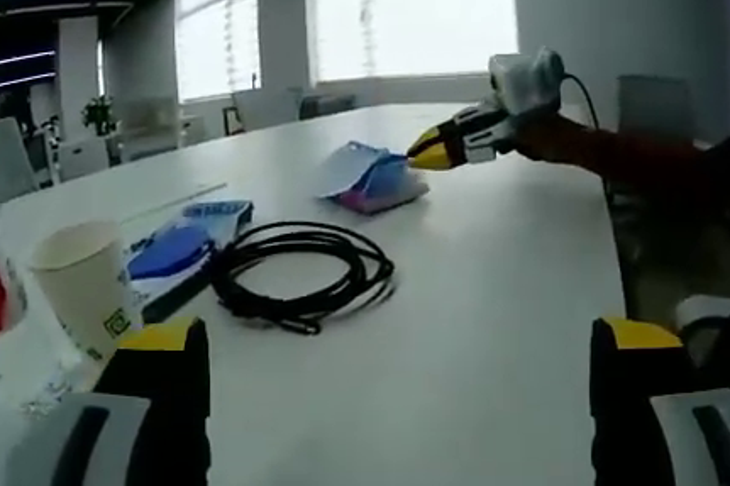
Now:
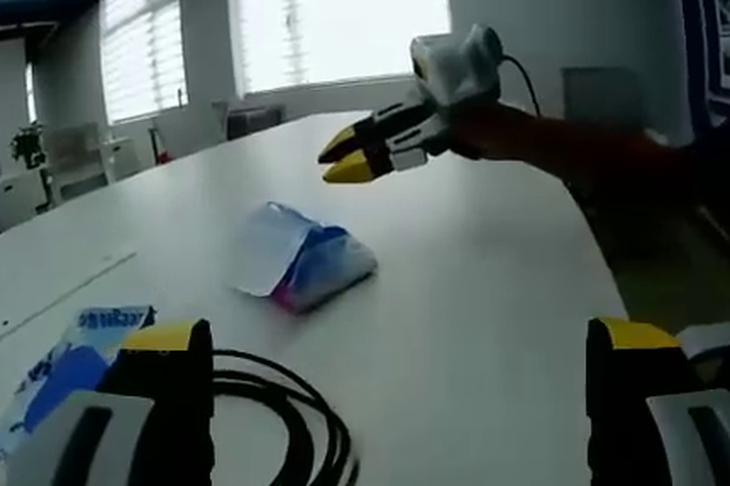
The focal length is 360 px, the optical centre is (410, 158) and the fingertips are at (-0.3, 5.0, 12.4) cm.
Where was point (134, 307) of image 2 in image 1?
[237, 201]
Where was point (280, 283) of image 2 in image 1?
[354, 187]
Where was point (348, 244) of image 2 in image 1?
[407, 168]
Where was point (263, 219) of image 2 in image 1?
[341, 153]
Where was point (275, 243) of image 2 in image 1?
[351, 164]
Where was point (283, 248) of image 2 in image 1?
[358, 166]
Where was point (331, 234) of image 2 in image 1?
[395, 158]
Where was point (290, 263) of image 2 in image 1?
[363, 174]
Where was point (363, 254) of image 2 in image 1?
[418, 179]
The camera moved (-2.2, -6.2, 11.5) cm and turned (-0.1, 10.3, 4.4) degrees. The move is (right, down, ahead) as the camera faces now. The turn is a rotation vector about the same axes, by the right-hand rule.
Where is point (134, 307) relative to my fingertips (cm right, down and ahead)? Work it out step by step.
Match in image 1: (237, 201)
Lens distortion: too large to triangulate
Estimated depth ~ 22.1 cm
Right of the camera ~ -23.8 cm
Down from the camera ~ 12.8 cm
Offset = (right, down, depth) - fingertips = (-23.8, 12.8, 22.1) - (-0.3, 5.0, 12.4) = (-23.5, 7.8, 9.7) cm
Is that point where the fingertips would close? no
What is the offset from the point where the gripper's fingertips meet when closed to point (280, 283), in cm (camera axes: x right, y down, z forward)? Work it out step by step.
Match in image 1: (354, 187)
Lens distortion: too large to triangulate
Estimated depth ~ 26.8 cm
Right of the camera ~ -10.7 cm
Down from the camera ~ 10.2 cm
Offset = (right, down, depth) - fingertips = (-10.7, 10.2, 26.8) - (-0.3, 5.0, 12.4) = (-10.4, 5.2, 14.4) cm
Is that point where the fingertips would close? no
